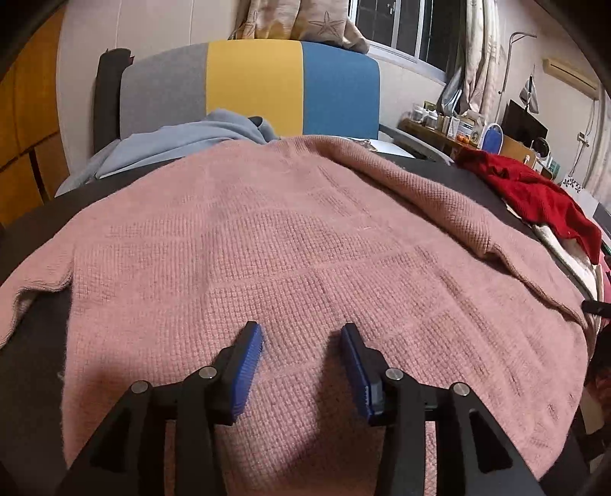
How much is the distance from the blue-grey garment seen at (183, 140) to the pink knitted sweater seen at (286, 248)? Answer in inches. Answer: 24.2
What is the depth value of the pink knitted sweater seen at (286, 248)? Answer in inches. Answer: 6.5
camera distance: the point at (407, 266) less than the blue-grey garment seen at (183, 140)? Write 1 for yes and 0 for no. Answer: 1
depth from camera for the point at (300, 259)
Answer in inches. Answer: 6.2
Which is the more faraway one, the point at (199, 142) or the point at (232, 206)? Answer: point at (199, 142)
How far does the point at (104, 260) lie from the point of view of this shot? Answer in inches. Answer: 5.5
